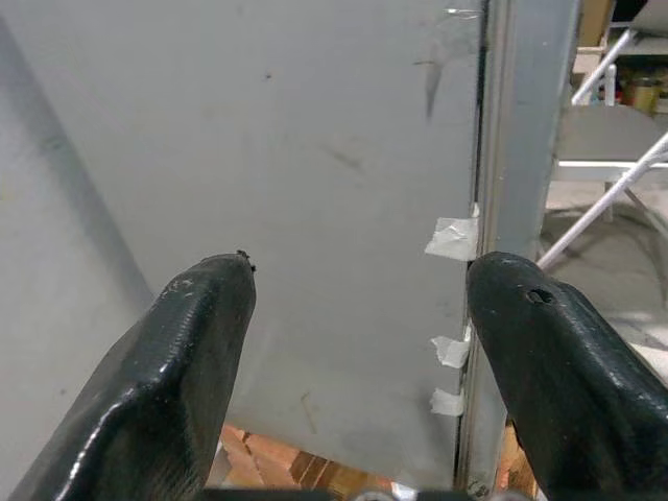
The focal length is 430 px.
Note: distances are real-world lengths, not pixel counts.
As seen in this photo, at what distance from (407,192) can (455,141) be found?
0.053 meters

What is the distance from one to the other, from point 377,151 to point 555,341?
9.64 inches

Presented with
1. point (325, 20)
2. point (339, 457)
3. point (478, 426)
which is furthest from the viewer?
point (339, 457)

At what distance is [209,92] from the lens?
0.328 meters

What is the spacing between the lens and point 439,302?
0.360 metres

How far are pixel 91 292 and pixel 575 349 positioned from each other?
625 millimetres

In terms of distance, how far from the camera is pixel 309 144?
317 mm

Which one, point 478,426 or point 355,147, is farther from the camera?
point 478,426

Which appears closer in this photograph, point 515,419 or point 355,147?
point 515,419

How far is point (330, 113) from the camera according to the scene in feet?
0.963

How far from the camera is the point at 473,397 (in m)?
0.414

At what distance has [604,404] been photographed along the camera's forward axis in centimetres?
5.8

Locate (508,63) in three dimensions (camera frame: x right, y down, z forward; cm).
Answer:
(9.5, -10.3, 23.2)

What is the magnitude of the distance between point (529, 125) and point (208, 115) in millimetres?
242

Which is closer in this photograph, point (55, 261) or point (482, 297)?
point (482, 297)

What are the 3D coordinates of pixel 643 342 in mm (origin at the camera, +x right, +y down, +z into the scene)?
(751, 230, 1028)

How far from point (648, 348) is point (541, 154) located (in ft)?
3.344

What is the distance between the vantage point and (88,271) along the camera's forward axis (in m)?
0.557

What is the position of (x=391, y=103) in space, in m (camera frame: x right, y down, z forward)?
(0.035, -0.093, 0.271)

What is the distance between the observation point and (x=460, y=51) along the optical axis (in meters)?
0.238

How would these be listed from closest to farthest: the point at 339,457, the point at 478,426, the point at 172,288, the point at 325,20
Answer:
the point at 172,288, the point at 325,20, the point at 478,426, the point at 339,457

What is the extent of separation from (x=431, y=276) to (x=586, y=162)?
754mm

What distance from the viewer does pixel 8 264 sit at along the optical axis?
48.2cm
